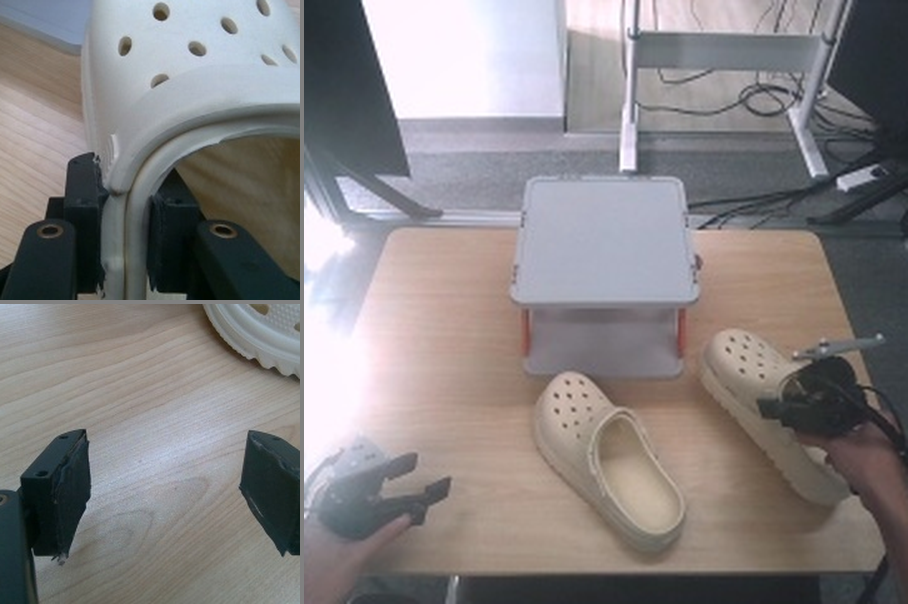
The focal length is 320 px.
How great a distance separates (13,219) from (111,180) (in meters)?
0.142

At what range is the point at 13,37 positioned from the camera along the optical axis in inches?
9.87

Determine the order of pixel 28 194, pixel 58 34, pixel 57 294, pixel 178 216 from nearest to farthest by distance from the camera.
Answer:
pixel 57 294
pixel 178 216
pixel 28 194
pixel 58 34

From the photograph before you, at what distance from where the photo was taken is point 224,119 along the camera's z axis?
0.259 feet

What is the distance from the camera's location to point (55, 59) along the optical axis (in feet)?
0.796

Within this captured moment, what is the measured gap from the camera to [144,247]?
3.40 inches

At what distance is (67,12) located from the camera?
247mm

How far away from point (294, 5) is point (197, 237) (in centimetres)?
24.7

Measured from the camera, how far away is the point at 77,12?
24.7 cm

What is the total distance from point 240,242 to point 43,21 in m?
0.233

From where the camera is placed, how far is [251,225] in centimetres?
18.9

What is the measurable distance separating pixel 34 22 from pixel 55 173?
0.123 metres

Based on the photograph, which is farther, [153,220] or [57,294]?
[153,220]

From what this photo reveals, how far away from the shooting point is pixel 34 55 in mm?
244

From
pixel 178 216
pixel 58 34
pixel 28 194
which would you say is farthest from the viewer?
pixel 58 34

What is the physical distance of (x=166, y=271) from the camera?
80mm

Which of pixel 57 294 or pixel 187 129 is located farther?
pixel 187 129

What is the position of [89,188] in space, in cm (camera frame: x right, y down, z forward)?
(-1.6, 1.0, 8.3)

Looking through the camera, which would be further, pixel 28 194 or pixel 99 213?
pixel 28 194

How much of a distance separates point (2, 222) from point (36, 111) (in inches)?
3.25

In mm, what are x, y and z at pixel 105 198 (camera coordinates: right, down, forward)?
(-12, 13, 83)

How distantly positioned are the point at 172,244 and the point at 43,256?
0.105ft

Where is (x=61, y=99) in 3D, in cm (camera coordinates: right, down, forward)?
(-6.5, -3.7, 23.0)
